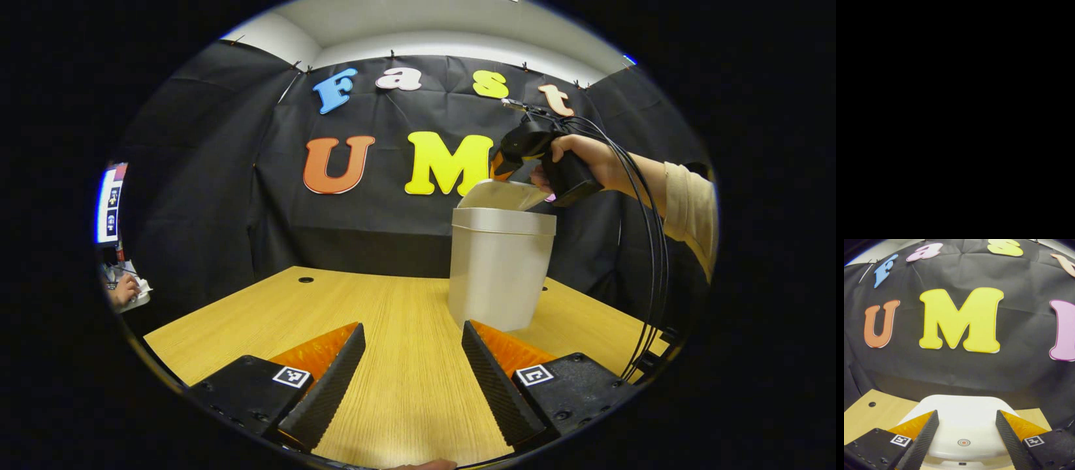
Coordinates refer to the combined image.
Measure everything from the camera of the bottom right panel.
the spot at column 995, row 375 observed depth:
45.8 centimetres
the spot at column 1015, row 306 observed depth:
37.8 centimetres
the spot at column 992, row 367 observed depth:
45.6 centimetres
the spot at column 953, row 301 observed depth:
42.9 centimetres
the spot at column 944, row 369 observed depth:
50.8 centimetres
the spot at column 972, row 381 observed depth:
48.8 centimetres
